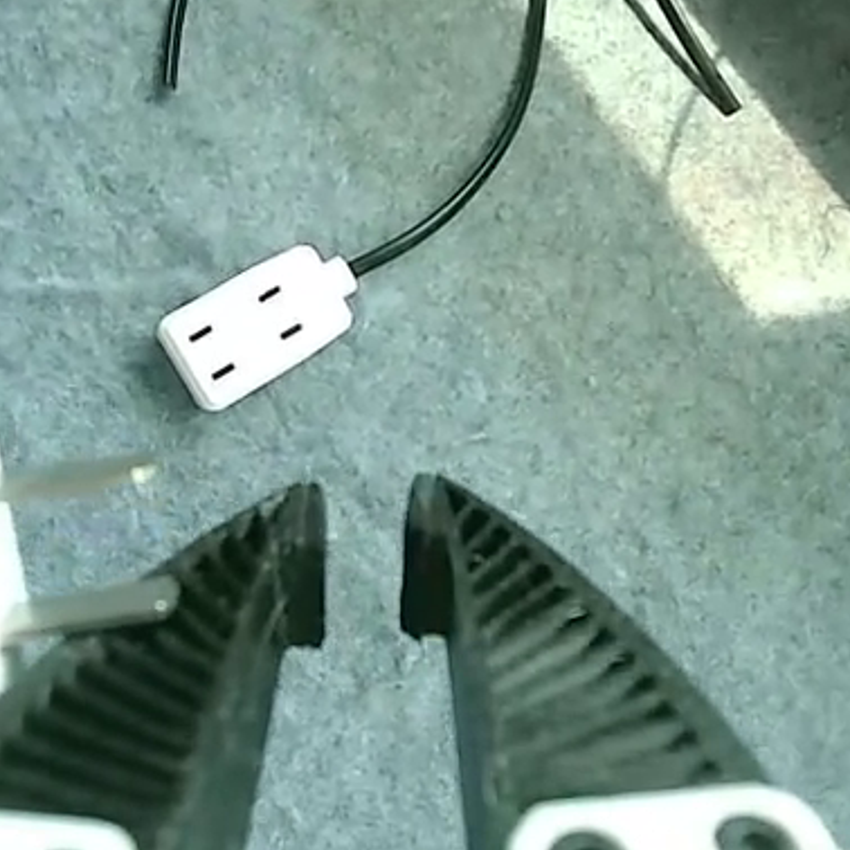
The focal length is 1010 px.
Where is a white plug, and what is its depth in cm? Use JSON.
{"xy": [279, 311], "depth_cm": 28.0}
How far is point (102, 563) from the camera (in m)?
0.28
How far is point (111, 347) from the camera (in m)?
0.29
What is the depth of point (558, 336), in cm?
32.0
